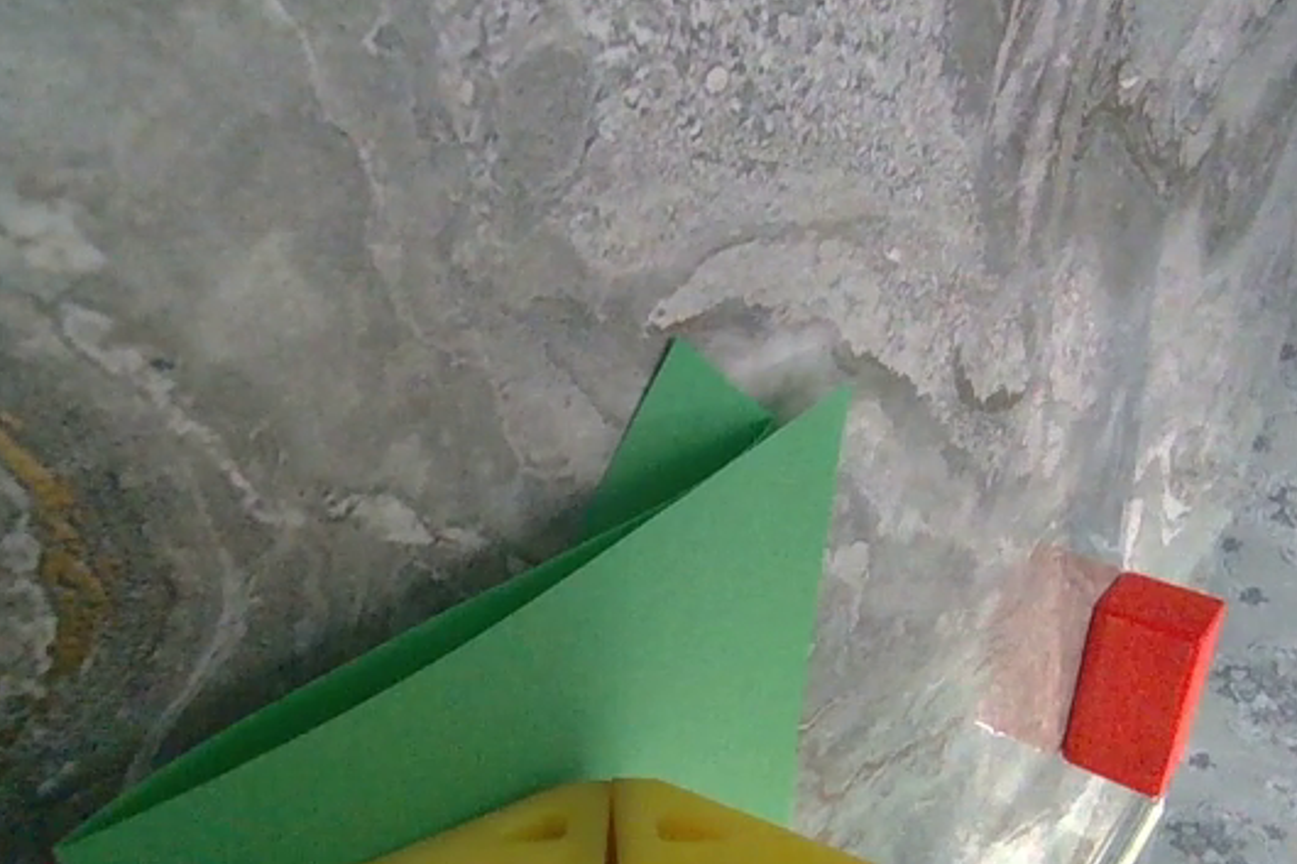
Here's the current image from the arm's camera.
**Question:** How long is the red block @ 1156,630 (cm)?
**Answer:** Probably 6.5 cm.

**Question:** At what distance from the camera does the green paper @ 644,654 appear (cm)?
**Answer:** Close to 10.2 cm.

